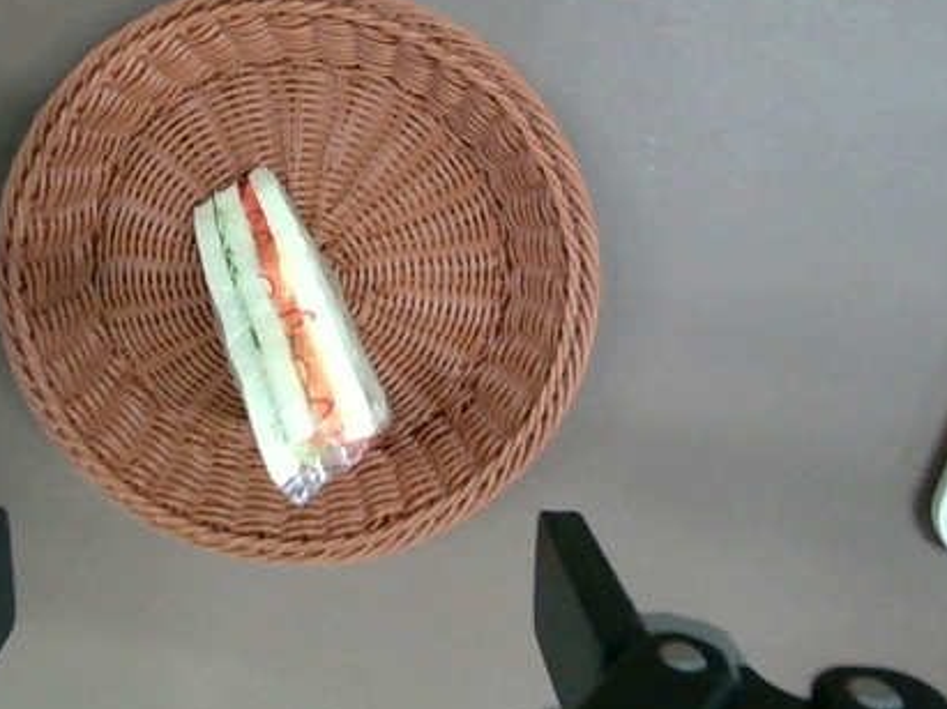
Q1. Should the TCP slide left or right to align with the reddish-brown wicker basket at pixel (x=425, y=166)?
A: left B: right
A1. B

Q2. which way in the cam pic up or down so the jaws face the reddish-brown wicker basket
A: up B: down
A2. A

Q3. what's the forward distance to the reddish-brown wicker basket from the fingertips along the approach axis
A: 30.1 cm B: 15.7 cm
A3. A

